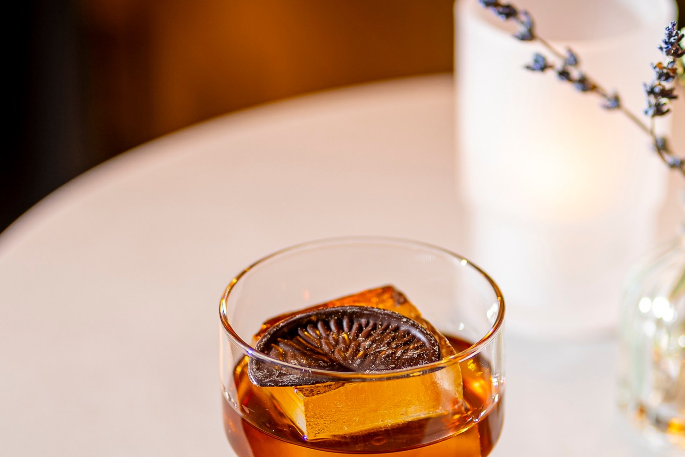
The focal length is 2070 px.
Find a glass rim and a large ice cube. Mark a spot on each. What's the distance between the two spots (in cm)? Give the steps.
Glass rim: pixel (354, 373), depth ≈ 58.8 cm
Large ice cube: pixel (369, 393), depth ≈ 59.5 cm
Gap in the image plane ≈ 0.7 cm
Depth gap = 59.5 − 58.8 = 0.7 cm
Total distance = √(gap in the image plane² + depth gap²) = √(0.7² + 0.7²) = 1.0 cm
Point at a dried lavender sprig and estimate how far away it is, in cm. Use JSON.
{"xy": [562, 59], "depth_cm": 66.8}
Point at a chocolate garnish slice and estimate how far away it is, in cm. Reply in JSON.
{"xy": [342, 345], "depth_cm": 61.4}
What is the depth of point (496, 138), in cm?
74.5
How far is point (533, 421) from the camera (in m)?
0.728
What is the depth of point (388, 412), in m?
0.600
